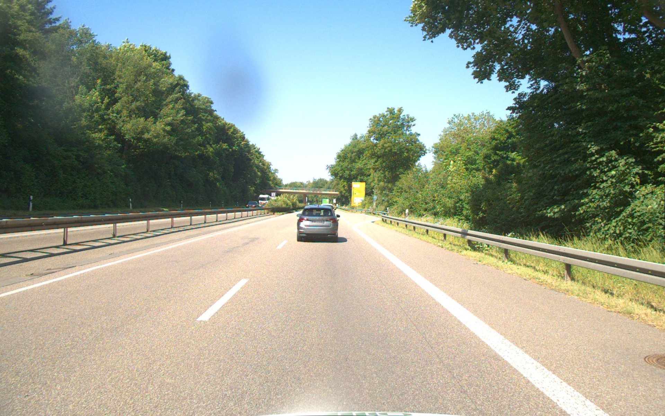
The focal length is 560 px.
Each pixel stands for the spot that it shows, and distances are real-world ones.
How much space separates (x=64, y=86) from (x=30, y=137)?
2795 cm

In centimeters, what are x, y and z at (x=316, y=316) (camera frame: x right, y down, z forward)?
(-30, 150, 789)

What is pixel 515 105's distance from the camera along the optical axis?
18158 mm

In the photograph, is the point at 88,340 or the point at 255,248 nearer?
the point at 88,340

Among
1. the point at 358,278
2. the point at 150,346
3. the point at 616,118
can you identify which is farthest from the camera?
the point at 616,118

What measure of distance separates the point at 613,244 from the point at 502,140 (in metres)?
51.2

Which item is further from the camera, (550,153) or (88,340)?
(550,153)

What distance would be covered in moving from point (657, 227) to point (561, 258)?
7.98ft

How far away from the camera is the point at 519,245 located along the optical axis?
14277mm

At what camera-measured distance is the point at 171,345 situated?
20.2ft

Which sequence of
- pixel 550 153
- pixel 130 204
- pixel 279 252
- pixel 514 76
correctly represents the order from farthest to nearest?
pixel 130 204 → pixel 514 76 → pixel 279 252 → pixel 550 153

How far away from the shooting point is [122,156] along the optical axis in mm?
72204

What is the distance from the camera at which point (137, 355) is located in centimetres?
571

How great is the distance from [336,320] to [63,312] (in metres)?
3.85

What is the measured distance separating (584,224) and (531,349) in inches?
366

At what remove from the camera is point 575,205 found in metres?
14.5

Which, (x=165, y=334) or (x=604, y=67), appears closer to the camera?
(x=165, y=334)

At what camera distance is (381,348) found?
6.06m

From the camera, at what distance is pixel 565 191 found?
1624 centimetres

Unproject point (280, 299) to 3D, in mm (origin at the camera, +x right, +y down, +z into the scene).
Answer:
(-937, 1479, 9151)

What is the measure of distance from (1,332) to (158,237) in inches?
660

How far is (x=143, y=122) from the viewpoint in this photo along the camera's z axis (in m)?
63.5

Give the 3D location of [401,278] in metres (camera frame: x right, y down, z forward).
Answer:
(1.36, 1.50, 11.95)
